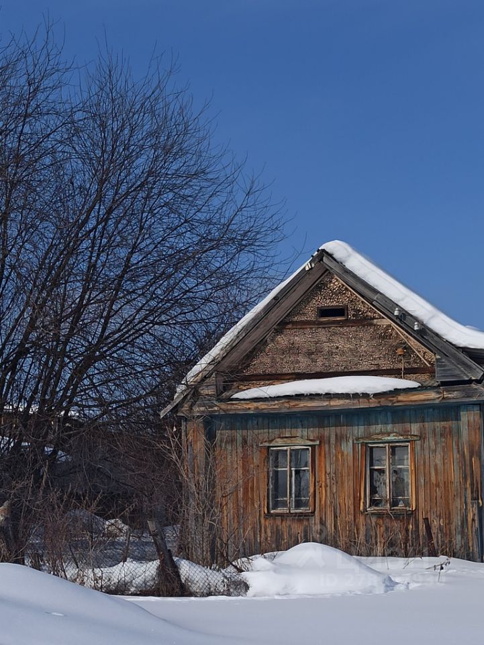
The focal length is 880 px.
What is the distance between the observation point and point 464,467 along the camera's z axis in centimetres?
1389

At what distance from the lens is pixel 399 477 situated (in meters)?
14.5

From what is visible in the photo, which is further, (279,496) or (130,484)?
(130,484)

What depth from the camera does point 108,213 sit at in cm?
1948

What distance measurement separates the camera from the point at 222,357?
15.4m

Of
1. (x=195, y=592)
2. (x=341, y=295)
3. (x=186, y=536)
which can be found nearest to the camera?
(x=195, y=592)

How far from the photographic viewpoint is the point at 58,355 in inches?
719

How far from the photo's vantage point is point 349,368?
15008 millimetres

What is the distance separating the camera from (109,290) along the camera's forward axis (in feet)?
61.8

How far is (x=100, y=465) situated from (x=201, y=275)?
4.96 m

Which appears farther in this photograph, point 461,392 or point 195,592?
point 461,392

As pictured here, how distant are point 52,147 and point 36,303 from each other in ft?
11.9

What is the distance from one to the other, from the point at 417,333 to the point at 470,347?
0.93 m

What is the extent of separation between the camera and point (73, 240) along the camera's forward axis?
61.6 ft

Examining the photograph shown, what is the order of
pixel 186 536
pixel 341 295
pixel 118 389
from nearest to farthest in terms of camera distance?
1. pixel 186 536
2. pixel 341 295
3. pixel 118 389

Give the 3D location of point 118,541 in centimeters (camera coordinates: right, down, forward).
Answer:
(-212, 376, 1508)

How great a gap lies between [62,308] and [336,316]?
5987 millimetres

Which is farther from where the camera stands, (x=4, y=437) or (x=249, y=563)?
(x=4, y=437)

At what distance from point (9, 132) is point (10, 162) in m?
0.88

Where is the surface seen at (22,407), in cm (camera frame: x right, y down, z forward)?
(-457, 177, 1831)

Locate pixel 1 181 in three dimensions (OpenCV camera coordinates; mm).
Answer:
(-4953, -2891, 18078)

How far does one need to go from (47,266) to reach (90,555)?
8742 millimetres

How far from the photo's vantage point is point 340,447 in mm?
14805
